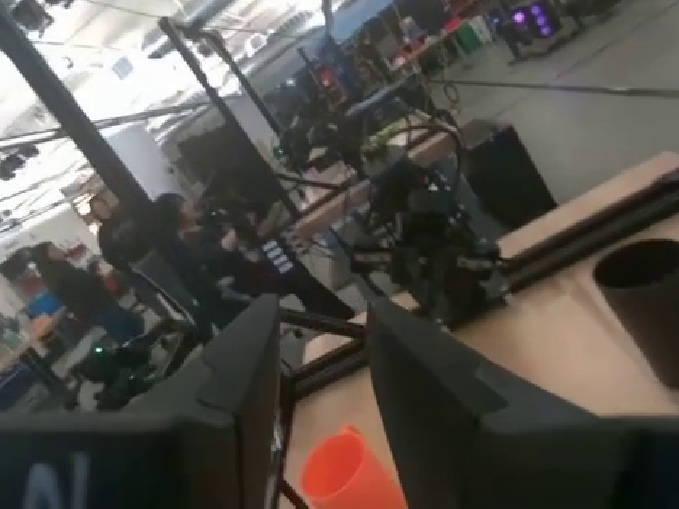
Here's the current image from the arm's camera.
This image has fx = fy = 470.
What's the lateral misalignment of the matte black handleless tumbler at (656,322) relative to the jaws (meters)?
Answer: Right 0.317 m.
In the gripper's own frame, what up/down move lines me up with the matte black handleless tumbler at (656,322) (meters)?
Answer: Down 0.151 m.
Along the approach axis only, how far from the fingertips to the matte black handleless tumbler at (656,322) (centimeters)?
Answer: ~26.5 cm.
